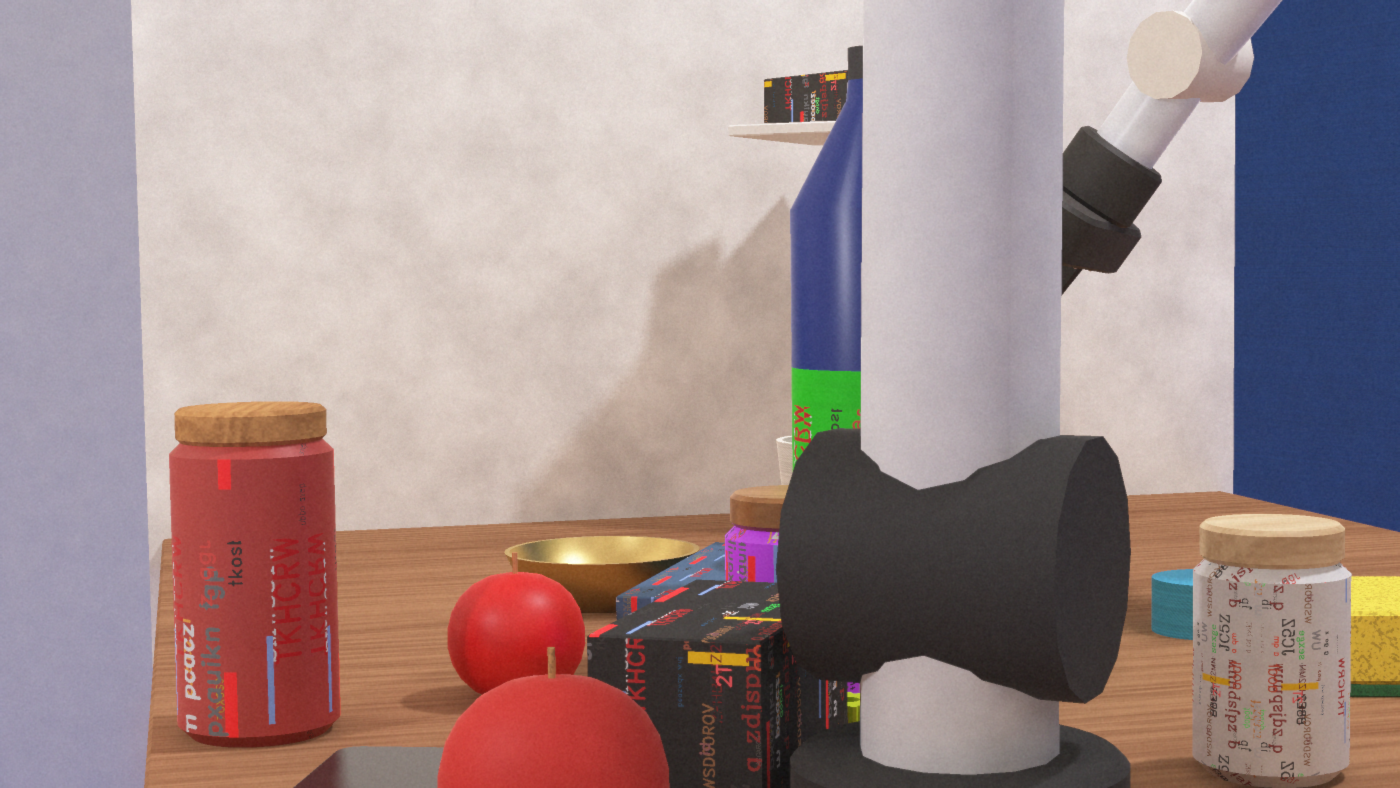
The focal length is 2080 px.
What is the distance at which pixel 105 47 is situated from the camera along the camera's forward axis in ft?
12.692

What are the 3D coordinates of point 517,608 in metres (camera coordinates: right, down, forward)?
(-0.085, 0.100, 0.964)

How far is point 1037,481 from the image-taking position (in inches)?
27.08

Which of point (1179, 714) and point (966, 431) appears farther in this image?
point (1179, 714)

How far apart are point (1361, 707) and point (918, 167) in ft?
1.334

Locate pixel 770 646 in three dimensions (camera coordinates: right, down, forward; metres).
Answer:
(0.026, 0.092, 0.756)

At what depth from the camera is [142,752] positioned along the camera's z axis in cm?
397.6

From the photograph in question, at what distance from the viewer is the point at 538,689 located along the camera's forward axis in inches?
26.91

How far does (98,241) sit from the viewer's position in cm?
388.1

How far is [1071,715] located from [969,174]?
1.121ft

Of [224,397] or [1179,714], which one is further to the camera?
[224,397]

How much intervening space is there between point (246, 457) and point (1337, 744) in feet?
1.524

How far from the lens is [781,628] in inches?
30.39

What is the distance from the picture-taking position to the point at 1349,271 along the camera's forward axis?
3865 mm

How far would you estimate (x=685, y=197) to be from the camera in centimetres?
164.9

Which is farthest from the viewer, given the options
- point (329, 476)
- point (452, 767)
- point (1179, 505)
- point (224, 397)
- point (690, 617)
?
point (1179, 505)

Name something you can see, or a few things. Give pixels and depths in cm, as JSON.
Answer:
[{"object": "box", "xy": [718, 683], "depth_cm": 74.9}]

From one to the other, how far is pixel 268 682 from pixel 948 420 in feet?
1.164
